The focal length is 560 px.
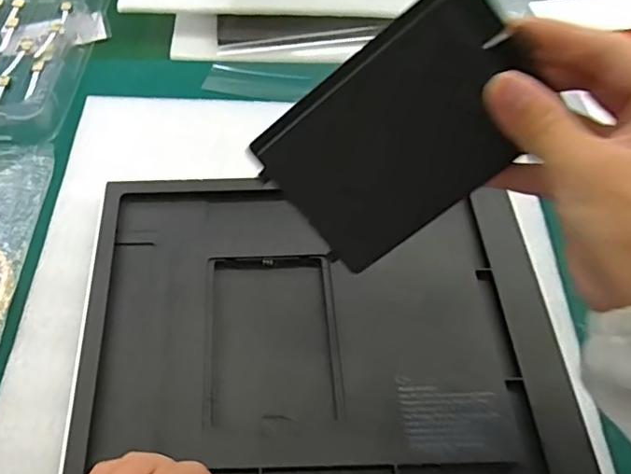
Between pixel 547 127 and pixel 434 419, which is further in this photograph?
pixel 434 419

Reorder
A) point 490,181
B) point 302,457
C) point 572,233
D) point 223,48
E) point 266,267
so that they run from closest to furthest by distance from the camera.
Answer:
point 572,233 < point 490,181 < point 302,457 < point 266,267 < point 223,48

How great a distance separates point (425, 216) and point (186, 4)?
38.1 centimetres

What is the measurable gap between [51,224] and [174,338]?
0.147m

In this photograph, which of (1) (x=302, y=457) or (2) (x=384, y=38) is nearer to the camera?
(2) (x=384, y=38)

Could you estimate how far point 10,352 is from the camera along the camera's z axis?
1.165 ft

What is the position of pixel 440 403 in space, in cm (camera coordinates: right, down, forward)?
(7.2, 9.8, 33.8)

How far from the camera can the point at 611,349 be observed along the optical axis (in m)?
0.224

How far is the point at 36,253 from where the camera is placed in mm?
396

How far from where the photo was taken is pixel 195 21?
555 mm

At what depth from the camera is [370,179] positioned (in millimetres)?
267

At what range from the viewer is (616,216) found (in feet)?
0.697

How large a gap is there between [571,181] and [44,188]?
0.375m

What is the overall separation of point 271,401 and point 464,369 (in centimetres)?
11.8

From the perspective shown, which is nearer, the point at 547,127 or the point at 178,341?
the point at 547,127

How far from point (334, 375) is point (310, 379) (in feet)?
0.050

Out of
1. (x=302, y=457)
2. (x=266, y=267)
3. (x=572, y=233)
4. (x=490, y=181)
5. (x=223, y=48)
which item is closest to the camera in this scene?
(x=572, y=233)

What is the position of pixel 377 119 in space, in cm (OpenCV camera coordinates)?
(2.8, -5.4, 26.2)

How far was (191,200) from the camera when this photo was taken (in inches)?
16.34

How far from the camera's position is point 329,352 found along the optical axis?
35.4cm

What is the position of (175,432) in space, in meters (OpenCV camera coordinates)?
(-0.083, 0.115, 0.319)

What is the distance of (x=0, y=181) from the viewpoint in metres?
0.429
